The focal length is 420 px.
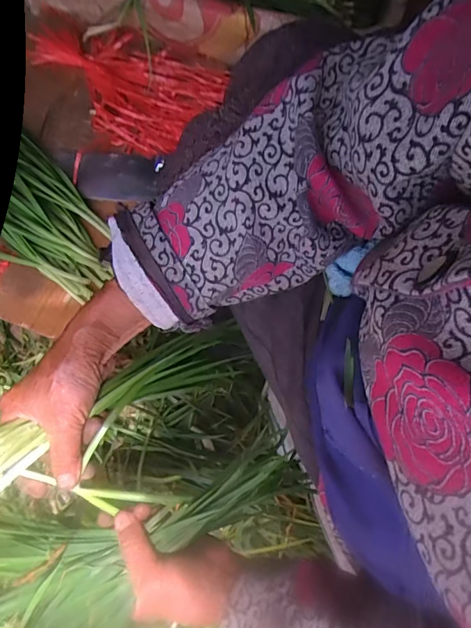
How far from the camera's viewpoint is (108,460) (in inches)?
24.66

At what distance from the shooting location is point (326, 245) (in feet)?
1.054

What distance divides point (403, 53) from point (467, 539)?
0.248 metres

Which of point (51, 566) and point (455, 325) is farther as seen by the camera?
point (51, 566)

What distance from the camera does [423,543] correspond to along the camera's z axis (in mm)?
202

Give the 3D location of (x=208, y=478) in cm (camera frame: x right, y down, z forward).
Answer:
(-3.8, 23.0, 59.4)

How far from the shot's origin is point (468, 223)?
219 millimetres

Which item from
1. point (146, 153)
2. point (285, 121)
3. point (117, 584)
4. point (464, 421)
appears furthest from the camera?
point (146, 153)

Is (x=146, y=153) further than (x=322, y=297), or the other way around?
(x=146, y=153)

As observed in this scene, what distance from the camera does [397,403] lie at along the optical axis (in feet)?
0.740

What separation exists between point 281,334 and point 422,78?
21.8cm

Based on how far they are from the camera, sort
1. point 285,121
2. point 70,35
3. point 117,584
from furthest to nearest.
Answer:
point 70,35, point 117,584, point 285,121

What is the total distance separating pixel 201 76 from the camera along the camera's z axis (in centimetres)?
68.2

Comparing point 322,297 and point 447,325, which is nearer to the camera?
point 447,325

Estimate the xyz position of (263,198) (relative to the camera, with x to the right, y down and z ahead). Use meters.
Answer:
(0.021, -0.084, 0.309)

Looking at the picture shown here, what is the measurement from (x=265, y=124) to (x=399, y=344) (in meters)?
0.187

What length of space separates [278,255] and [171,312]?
0.099 metres

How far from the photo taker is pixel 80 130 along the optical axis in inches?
26.02

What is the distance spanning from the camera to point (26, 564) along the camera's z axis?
14.11 inches

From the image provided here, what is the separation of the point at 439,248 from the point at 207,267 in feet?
0.550

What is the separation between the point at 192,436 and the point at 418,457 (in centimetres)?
43.9

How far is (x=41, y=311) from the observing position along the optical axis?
571 millimetres

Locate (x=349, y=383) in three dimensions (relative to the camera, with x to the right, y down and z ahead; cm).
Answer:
(8.1, 5.0, 30.4)
